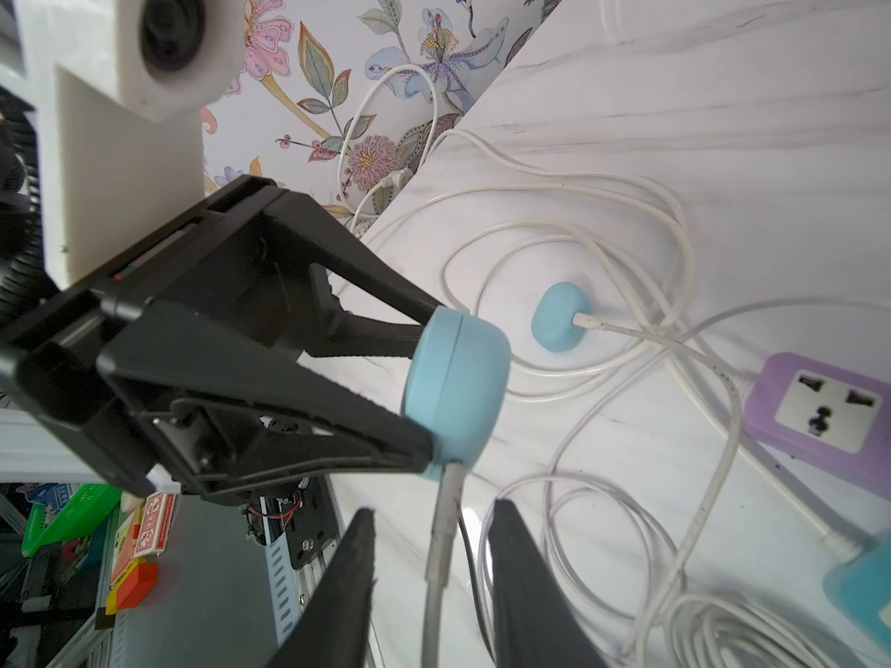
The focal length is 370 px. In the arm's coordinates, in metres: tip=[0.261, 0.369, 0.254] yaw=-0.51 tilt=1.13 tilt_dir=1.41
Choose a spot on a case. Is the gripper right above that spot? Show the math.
Case: pixel (456, 388)
Where the gripper would land: (617, 557)
Gap right in the picture ~ 0.017 m (measured parallel to the ground, though from here the point appears left of the landing spot)
Gap up in the picture ~ 0.030 m
Picture right, in the arm's axes = (cos(yaw), sin(yaw)) = (cos(-0.51), sin(-0.51)) = (0.873, -0.488)
Picture up, in the arm's axes = (-sin(yaw), cos(yaw)) = (0.488, 0.873)
Move = gap right * picture right + gap up * picture up = 0.017 * (0.873, -0.488) + 0.030 * (0.488, 0.873) = (0.029, 0.018) m
Goal = tip + move = (0.261, 0.369) + (0.029, 0.018) = (0.290, 0.387) m
Distance to move = sqrt(0.029**2 + 0.018**2) = 0.034 m
Lined up (within 0.02 m)? 0.034 >= 0.02, so no
